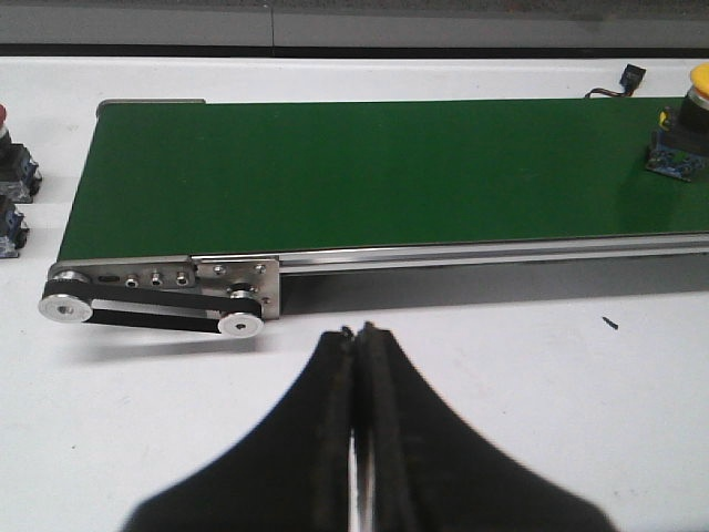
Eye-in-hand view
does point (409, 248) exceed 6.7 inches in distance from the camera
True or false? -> True
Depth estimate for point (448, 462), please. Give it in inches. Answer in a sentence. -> Relative to the camera, point (448, 462) sits at a depth of 2.6 inches.
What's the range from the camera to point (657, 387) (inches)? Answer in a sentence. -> The estimated depth of point (657, 387) from the camera is 14.5 inches.
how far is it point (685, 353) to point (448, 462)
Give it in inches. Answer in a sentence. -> Point (685, 353) and point (448, 462) sit about 15.5 inches from each other.
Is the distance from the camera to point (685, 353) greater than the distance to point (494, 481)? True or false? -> True
